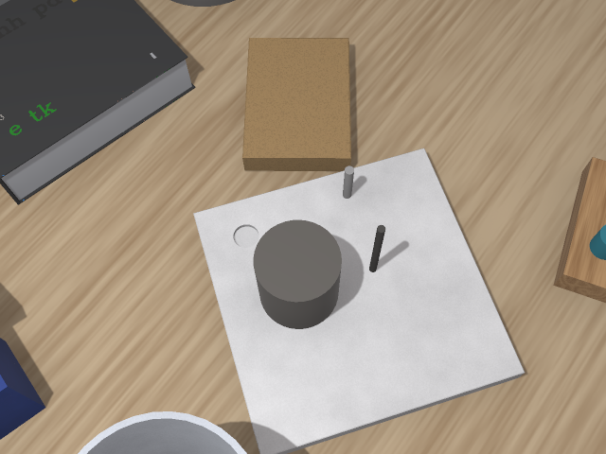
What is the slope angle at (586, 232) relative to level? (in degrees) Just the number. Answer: 0
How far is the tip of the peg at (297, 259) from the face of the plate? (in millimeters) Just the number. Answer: 50
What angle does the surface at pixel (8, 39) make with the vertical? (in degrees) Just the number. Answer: 90
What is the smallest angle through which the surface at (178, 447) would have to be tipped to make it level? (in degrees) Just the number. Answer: 83
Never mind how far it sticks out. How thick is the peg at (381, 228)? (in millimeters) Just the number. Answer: 5
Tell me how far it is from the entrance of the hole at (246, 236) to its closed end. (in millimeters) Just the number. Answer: 3
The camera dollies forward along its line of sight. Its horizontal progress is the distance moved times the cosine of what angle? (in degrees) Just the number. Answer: 65
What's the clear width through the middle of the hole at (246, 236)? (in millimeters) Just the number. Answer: 16
